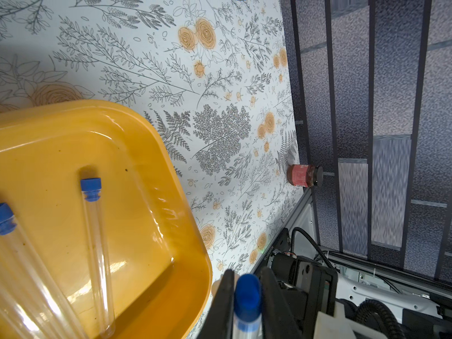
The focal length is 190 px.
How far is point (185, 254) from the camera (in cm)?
25.7
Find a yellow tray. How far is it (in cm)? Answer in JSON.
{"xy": [39, 147], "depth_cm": 16.3}
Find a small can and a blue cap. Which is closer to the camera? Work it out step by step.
Small can: pixel (305, 175), depth ≈ 49.3 cm
Blue cap: pixel (247, 306), depth ≈ 7.9 cm
Comparison: 7.9 < 49.3
Closer to the camera: blue cap
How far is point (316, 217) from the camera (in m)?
0.734
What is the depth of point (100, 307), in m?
0.202
